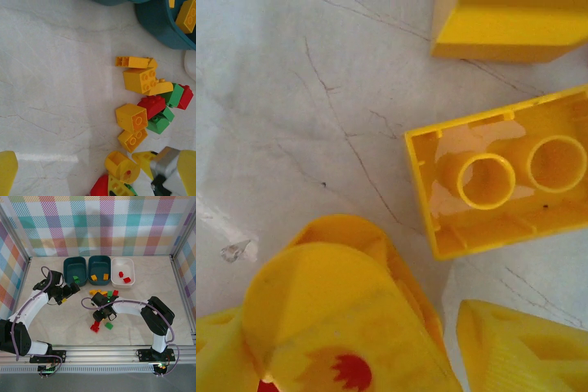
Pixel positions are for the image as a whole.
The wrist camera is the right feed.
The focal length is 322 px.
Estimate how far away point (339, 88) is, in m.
0.09
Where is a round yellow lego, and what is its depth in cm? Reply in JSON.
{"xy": [336, 294], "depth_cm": 6.9}
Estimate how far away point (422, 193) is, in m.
0.08
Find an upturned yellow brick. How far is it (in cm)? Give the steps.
Pixel: (515, 163)
Edges: (512, 105), (541, 236)
Size in the image = sqrt((541 - 512)^2 + (236 - 105)^2) = 134 px
Physical size ≈ 3.1 cm
Depth = focal length * physical size / size in the image = 322 * 3.1 / 134 = 7.4 cm
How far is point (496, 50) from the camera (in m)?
0.08
